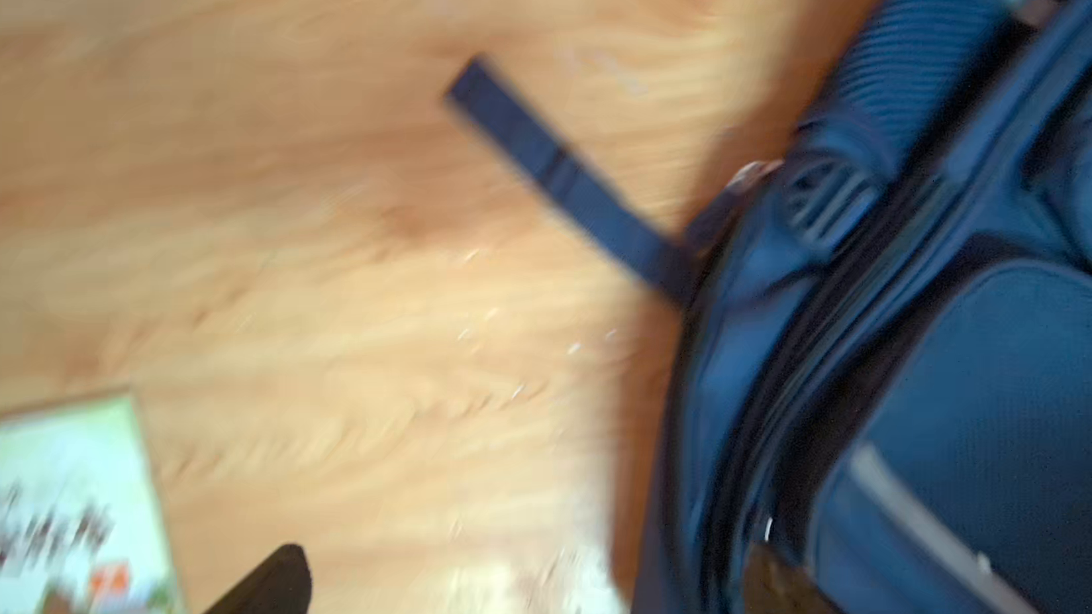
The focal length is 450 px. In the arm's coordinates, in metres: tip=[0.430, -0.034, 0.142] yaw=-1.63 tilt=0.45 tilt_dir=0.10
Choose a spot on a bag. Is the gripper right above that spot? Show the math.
Bag: pixel (892, 563)
Going straight down, the gripper lands at: (534, 419)
Gap right in the picture ≈ 0.127 m
Gap up in the picture ≈ -0.034 m
Picture right, in the arm's axes = (cos(yaw), sin(yaw)) = (cos(-1.63), sin(-1.63)) = (-0.059, -0.998)
Picture up, in the arm's axes = (-sin(yaw), cos(yaw)) = (0.998, -0.059)
Move = gap right * picture right + gap up * picture up = 0.127 * (-0.059, -0.998) + (-0.034) * (0.998, -0.059) = (-0.041, -0.125) m
Target = tip + move = (0.430, -0.034) + (-0.041, -0.125) = (0.389, -0.159) m
Length of the move = sqrt((-0.041)^2 + (-0.125)^2) = 0.132 m
Lined up (within 0.02 m)? 0.132 >= 0.02, so no
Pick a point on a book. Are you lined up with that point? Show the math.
Book: pixel (27, 591)
Going straight down, the gripper lands at: (534, 419)
Gap right in the picture ≈ -0.269 m
Gap up in the picture ≈ -0.089 m
Picture right, in the arm's axes = (cos(yaw), sin(yaw)) = (cos(-1.63), sin(-1.63)) = (-0.059, -0.998)
Picture up, in the arm's axes = (-sin(yaw), cos(yaw)) = (0.998, -0.059)
Move = gap right * picture right + gap up * picture up = -0.269 * (-0.059, -0.998) + (-0.089) * (0.998, -0.059) = (-0.073, 0.274) m
Target = tip + move = (0.430, -0.034) + (-0.073, 0.274) = (0.357, 0.240) m
Length of the move = sqrt((-0.073)^2 + 0.274^2) = 0.284 m
Lined up (within 0.02 m)? 0.284 >= 0.02, so no
